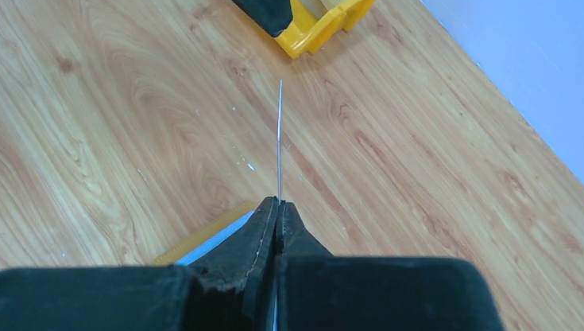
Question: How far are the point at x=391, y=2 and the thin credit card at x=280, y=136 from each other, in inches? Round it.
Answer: 15 inches.

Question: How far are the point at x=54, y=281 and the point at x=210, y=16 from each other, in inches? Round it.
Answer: 17 inches.

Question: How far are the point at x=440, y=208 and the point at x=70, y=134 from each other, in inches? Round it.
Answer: 16 inches.

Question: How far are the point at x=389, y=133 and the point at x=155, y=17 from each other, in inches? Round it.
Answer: 12 inches.

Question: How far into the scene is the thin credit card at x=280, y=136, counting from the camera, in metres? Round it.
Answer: 0.38 metres.

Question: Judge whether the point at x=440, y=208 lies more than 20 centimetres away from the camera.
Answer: Yep.

